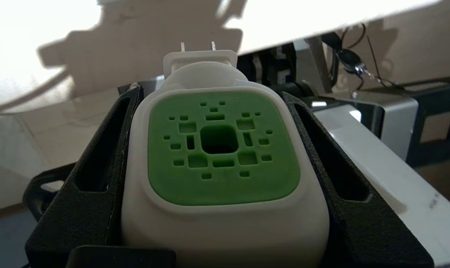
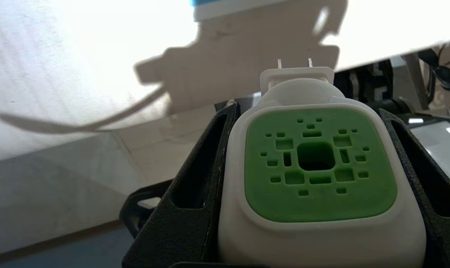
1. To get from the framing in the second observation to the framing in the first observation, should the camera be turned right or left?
right
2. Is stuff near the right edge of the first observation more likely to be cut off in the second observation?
yes
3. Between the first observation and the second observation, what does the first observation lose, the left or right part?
left
